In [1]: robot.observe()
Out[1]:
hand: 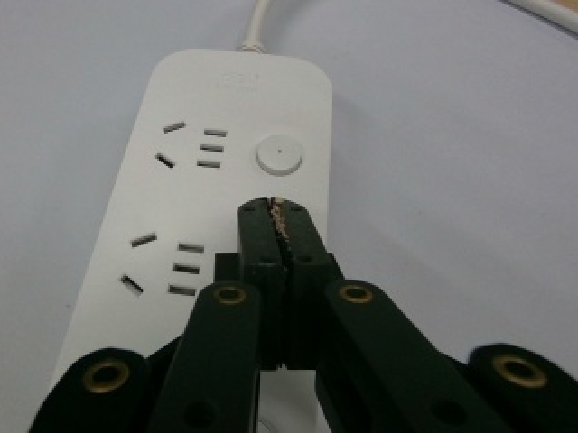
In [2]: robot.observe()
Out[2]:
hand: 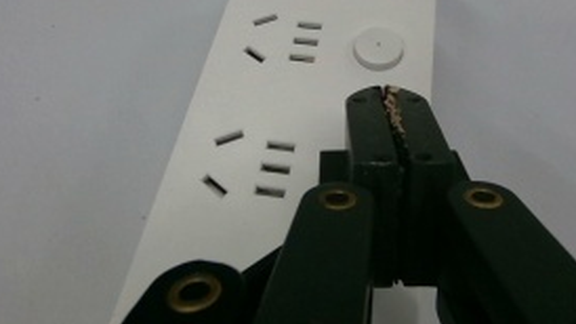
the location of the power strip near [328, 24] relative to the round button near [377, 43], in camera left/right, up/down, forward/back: 1.5 centimeters left, 0.7 centimeters up and 0.6 centimeters forward
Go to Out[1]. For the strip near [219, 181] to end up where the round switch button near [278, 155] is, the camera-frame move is 1.9 centimeters right, 0.8 centimeters up and 0.2 centimeters forward.
